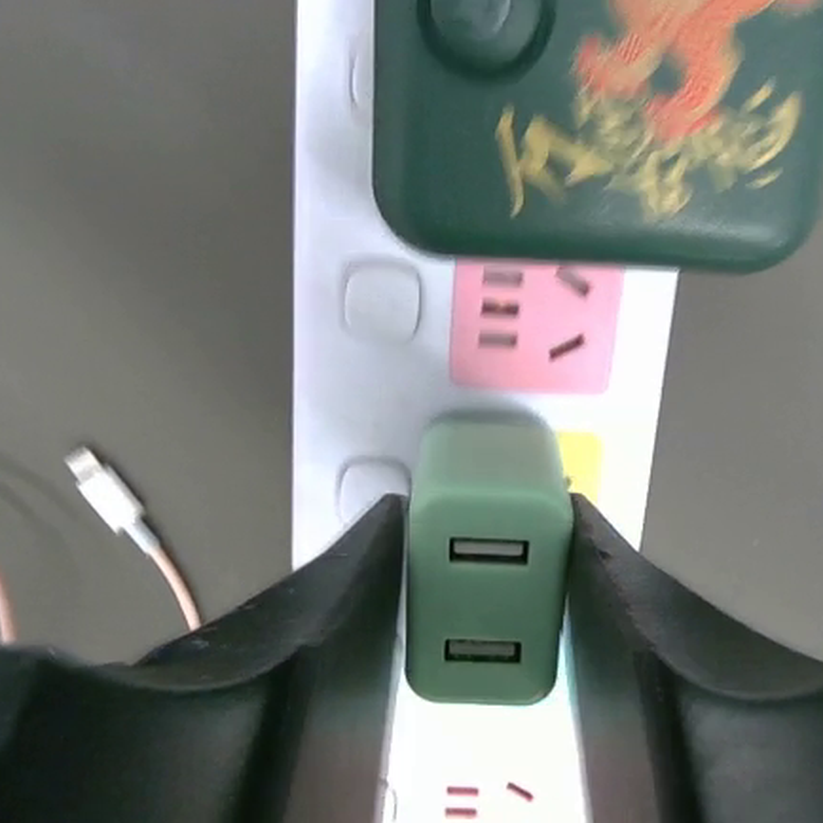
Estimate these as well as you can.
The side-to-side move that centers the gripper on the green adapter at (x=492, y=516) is 0.2 cm right.
